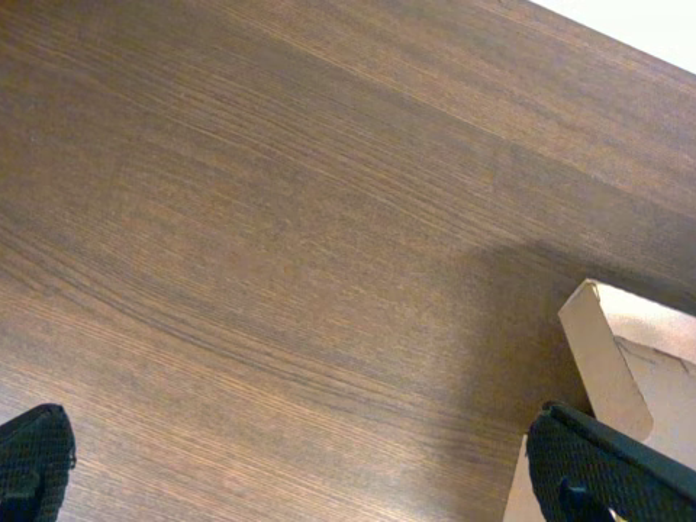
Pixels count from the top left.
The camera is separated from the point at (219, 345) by 36cm.
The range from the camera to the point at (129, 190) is 36cm.
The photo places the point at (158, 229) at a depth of 36cm.
